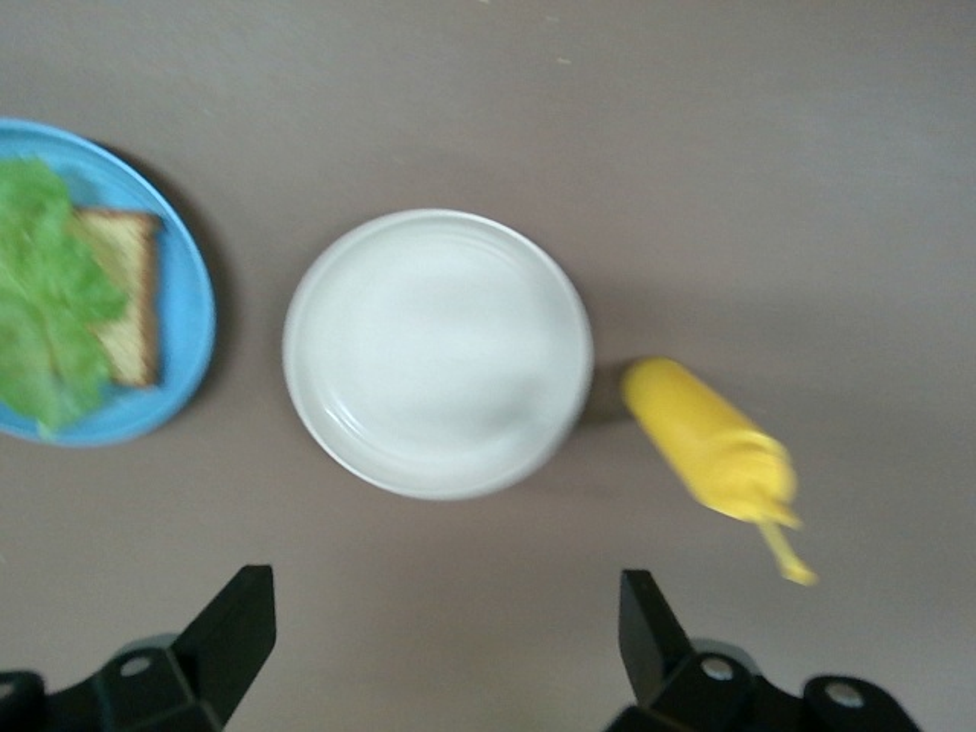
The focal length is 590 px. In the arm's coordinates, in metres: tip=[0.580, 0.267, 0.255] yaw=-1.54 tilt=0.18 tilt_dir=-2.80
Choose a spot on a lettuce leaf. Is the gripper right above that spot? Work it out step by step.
Lettuce leaf: pixel (55, 290)
Spot straight below the gripper: (451, 350)
Offset right in the image ≈ -0.233 m
Offset up in the image ≈ 0.051 m
Image right, in the arm's axes = (cos(yaw), sin(yaw)) = (cos(-1.54), sin(-1.54)) = (0.031, -1.000)
Image up, in the arm's axes = (-sin(yaw), cos(yaw)) = (1.000, 0.031)
Move = offset right × image right + offset up × image up = -0.233 × (0.031, -1.000) + 0.051 × (1.000, 0.031) = (0.044, 0.235) m
Goal = tip + move = (0.580, 0.267) + (0.044, 0.235) = (0.624, 0.502) m
Length of the move = √(0.044² + 0.235²) = 0.239 m
Lined up (within 0.02 m)? 0.239 ≥ 0.02, so no
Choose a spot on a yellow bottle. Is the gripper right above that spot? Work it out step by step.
Yellow bottle: pixel (729, 464)
Spot straight below the gripper: (451, 350)
Offset right in the image ≈ 0.138 m
Offset up in the image ≈ -0.027 m
Image right, in the arm's axes = (cos(yaw), sin(yaw)) = (cos(-1.54), sin(-1.54)) = (0.031, -1.000)
Image up, in the arm's axes = (-sin(yaw), cos(yaw)) = (1.000, 0.031)
Move = offset right × image right + offset up × image up = 0.138 × (0.031, -1.000) + (-0.027) × (1.000, 0.031) = (-0.023, -0.139) m
Goal = tip + move = (0.580, 0.267) + (-0.023, -0.139) = (0.557, 0.128) m
Length of the move = √((-0.023)² + (-0.139)²) = 0.141 m
Lined up (within 0.02 m)? 0.141 ≥ 0.02, so no
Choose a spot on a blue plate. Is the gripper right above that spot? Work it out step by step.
Blue plate: pixel (96, 176)
Spot straight below the gripper: (451, 350)
Offset right in the image ≈ -0.205 m
Offset up in the image ≈ 0.116 m
Image right, in the arm's axes = (cos(yaw), sin(yaw)) = (cos(-1.54), sin(-1.54)) = (0.031, -1.000)
Image up, in the arm's axes = (-sin(yaw), cos(yaw)) = (1.000, 0.031)
Move = offset right × image right + offset up × image up = -0.205 × (0.031, -1.000) + 0.116 × (1.000, 0.031) = (0.110, 0.209) m
Goal = tip + move = (0.580, 0.267) + (0.110, 0.209) = (0.690, 0.476) m
Length of the move = √(0.110² + 0.209²) = 0.236 m
Lined up (within 0.02 m)? 0.236 ≥ 0.02, so no
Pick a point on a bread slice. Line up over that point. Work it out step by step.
Bread slice: pixel (119, 235)
Spot straight below the gripper: (451, 350)
Offset right in the image ≈ -0.198 m
Offset up in the image ≈ 0.082 m
Image right, in the arm's axes = (cos(yaw), sin(yaw)) = (cos(-1.54), sin(-1.54)) = (0.031, -1.000)
Image up, in the arm's axes = (-sin(yaw), cos(yaw)) = (1.000, 0.031)
Move = offset right × image right + offset up × image up = -0.198 × (0.031, -1.000) + 0.082 × (1.000, 0.031) = (0.076, 0.201) m
Goal = tip + move = (0.580, 0.267) + (0.076, 0.201) = (0.656, 0.468) m
Length of the move = √(0.076² + 0.201²) = 0.215 m
Lined up already (within 0.02 m)? 0.215 ≥ 0.02, so no
